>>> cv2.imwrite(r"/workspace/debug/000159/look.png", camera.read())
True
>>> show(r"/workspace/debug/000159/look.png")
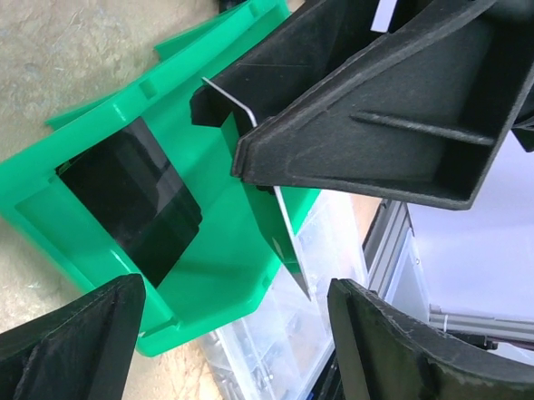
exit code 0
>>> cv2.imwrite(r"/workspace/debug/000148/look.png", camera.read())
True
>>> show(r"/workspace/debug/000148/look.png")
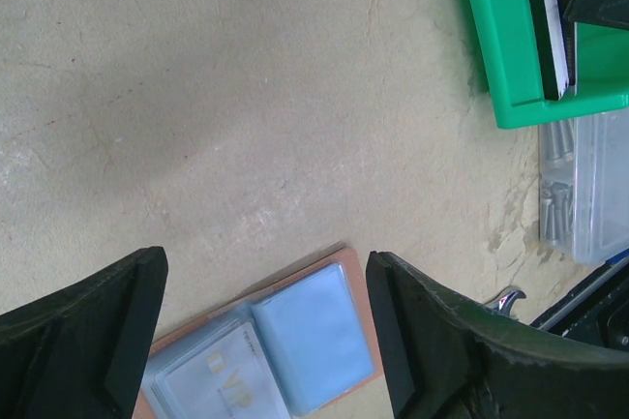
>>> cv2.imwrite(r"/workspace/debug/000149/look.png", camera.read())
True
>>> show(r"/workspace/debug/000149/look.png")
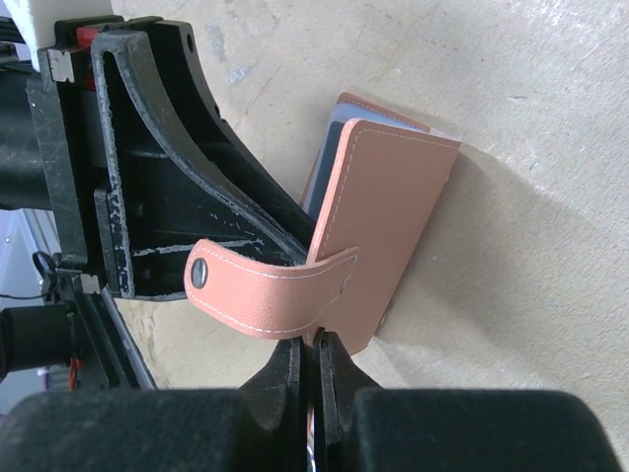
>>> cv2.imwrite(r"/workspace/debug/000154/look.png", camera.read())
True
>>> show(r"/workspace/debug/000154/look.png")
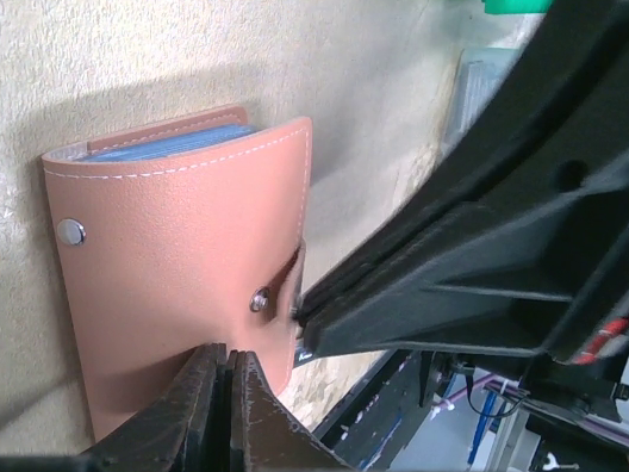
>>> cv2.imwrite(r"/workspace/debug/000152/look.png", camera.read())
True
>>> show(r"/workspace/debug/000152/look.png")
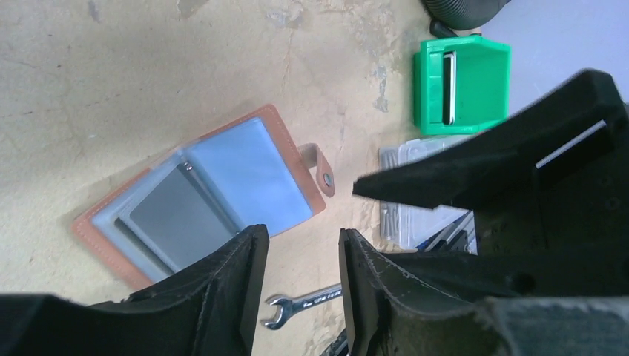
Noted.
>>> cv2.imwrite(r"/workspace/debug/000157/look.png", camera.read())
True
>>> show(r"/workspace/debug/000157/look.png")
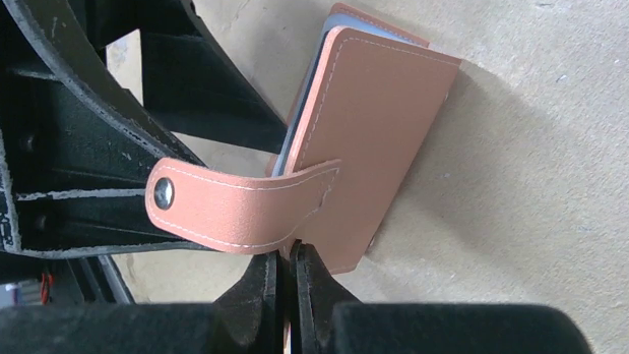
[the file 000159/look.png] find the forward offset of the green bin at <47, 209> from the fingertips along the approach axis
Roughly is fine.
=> 1 in.
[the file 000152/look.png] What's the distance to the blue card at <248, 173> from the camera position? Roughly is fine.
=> 10 in.
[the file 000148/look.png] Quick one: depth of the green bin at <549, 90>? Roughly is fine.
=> 10 in.
